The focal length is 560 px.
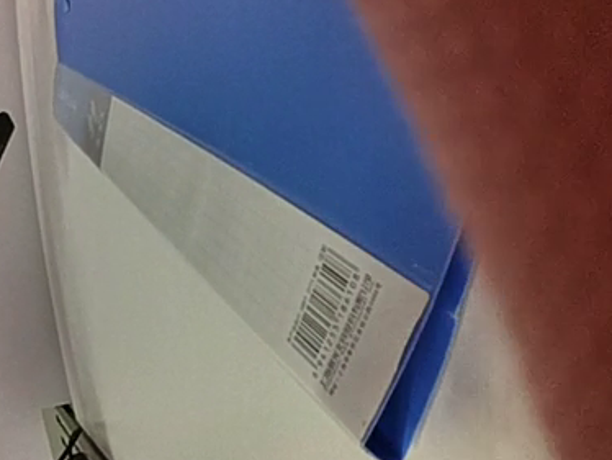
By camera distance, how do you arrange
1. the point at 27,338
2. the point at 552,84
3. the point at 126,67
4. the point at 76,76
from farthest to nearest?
the point at 27,338 > the point at 76,76 > the point at 126,67 > the point at 552,84

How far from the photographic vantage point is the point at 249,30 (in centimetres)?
14.6

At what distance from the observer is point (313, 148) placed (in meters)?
0.130

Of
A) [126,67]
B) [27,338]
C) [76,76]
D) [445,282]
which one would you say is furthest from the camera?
[27,338]

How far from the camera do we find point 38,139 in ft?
1.656

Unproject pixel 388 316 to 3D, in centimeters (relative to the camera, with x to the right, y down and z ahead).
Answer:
(1.7, 1.7, 11.1)

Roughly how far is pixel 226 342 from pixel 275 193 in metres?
0.081

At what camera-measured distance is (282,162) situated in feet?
0.459

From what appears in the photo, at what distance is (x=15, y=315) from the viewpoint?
56.8 centimetres

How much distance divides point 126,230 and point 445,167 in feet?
0.716

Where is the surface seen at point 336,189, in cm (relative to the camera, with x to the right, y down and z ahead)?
(0.7, -0.9, 12.5)

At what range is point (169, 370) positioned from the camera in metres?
0.265

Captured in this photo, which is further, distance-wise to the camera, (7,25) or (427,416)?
(7,25)

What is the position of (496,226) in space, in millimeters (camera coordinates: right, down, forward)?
(34, -1, 98)

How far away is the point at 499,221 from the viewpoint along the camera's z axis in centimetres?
9.7

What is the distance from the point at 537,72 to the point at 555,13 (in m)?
0.010

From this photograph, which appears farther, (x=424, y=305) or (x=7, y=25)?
(x=7, y=25)

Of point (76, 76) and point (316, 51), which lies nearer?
point (316, 51)

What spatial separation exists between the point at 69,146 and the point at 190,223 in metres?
0.249

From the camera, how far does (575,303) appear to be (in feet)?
0.285

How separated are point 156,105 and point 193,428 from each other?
146mm

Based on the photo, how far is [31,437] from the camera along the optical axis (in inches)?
22.39

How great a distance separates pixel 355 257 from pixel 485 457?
0.051 meters
